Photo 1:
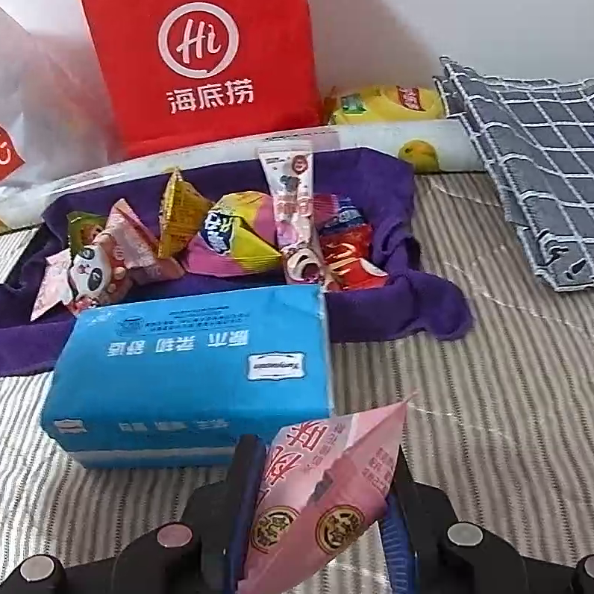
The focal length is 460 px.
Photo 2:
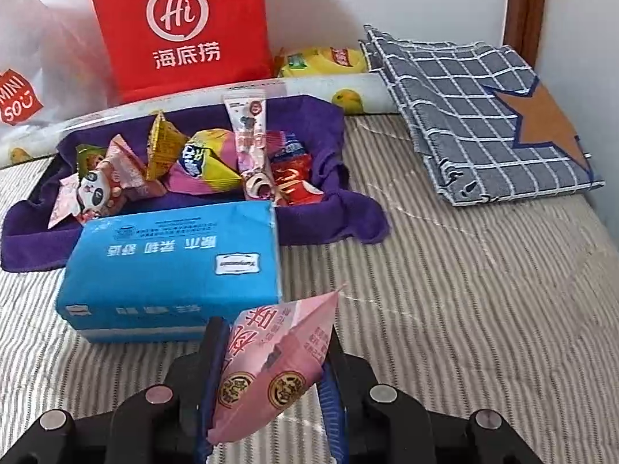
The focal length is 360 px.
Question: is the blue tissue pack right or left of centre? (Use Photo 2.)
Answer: left

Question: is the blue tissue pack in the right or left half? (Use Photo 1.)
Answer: left

